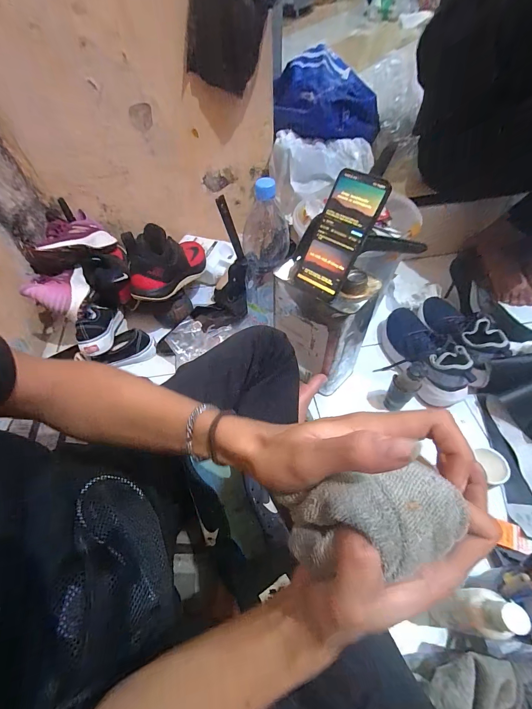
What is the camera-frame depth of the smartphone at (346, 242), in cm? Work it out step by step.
Opposite edges: (370, 174), (312, 290)
Actual span across the view ≈ 19.3 cm
Apparent span = √((370 − 312)² + (290 − 174)²) = 130 px
Focal length ≈ 310 px
Distance = focal length × actual span / apparent span = 310 × 19.3 / 130 = 46.0 cm
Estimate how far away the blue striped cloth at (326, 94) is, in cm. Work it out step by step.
Opposite edges: (273, 95), (376, 95)
Actual span across the view ≈ 23.7 cm
Apparent span = 376 − 273 = 103 px
Distance = focal length × actual span / apparent span = 310 × 23.7 / 103 = 71.3 cm
